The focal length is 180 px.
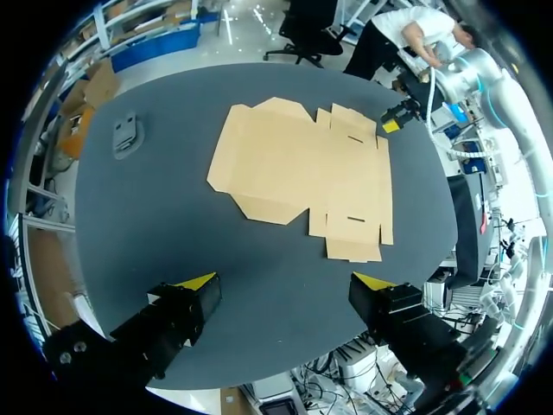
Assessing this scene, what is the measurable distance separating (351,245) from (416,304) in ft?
0.928

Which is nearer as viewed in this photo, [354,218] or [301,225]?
[301,225]

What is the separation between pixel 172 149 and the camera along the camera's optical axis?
0.888ft

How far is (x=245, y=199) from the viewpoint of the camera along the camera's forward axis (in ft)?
0.967

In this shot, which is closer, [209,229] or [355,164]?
[209,229]

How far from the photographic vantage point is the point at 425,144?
0.517 m

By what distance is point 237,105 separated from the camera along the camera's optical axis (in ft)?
1.045

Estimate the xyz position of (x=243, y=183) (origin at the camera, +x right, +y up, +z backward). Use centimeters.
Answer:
(-6.9, 5.0, -29.8)

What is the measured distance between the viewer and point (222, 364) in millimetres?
230

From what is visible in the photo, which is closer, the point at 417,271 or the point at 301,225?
the point at 301,225

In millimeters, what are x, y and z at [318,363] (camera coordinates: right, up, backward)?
(218, -963, -863)

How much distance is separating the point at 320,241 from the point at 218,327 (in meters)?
0.234

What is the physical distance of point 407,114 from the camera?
0.979 feet

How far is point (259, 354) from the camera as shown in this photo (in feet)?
0.831

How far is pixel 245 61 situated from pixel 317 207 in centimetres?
169.0

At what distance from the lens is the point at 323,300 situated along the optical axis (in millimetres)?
304

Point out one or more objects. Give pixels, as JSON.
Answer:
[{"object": "grey metal phone stand", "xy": [127, 136]}]

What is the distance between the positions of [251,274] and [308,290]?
0.337 ft
